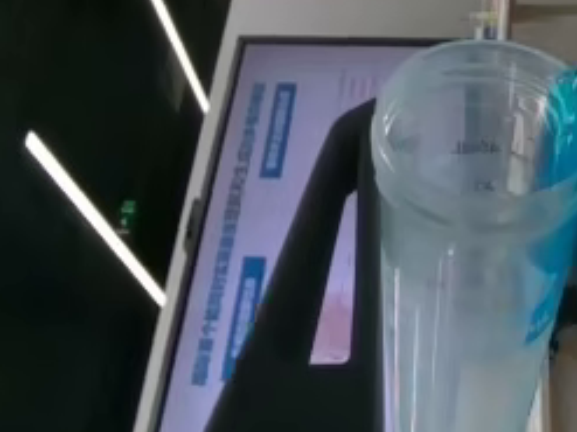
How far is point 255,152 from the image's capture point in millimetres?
3294

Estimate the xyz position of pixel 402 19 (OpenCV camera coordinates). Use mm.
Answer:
(600, -1023, 3836)

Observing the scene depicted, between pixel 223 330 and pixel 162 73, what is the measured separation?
9.041 ft

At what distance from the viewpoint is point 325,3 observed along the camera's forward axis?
396.5cm

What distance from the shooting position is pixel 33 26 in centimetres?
438.3

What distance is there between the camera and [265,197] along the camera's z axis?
319.9 cm

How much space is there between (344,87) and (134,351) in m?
2.904

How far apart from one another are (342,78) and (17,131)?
6.431 feet

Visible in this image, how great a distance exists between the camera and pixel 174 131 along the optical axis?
5483 millimetres

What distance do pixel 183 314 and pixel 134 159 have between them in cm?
232.7

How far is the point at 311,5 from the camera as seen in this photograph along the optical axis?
156.41 inches

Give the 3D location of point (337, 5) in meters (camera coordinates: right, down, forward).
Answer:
(0.266, -1.115, 3.944)

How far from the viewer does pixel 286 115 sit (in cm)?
334.8

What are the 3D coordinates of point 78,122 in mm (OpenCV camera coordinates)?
(-1225, -568, 4721)

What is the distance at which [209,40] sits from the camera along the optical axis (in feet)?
17.821

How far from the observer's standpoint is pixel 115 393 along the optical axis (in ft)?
17.495
